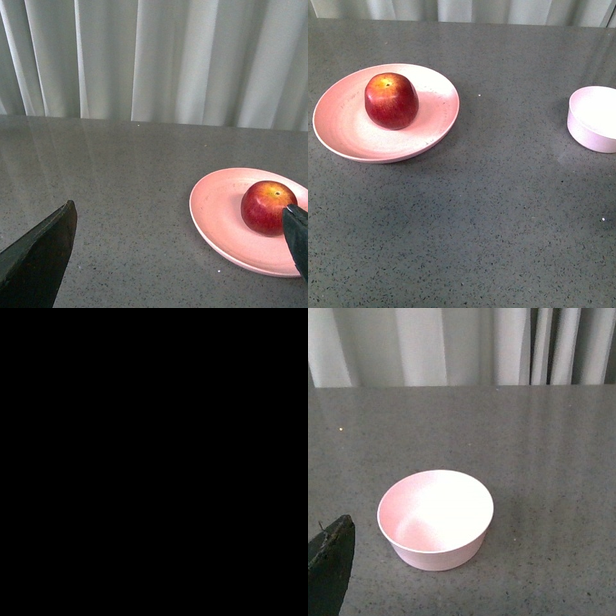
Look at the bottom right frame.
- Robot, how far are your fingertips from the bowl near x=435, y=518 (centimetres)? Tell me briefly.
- 33.8 cm, roughly.
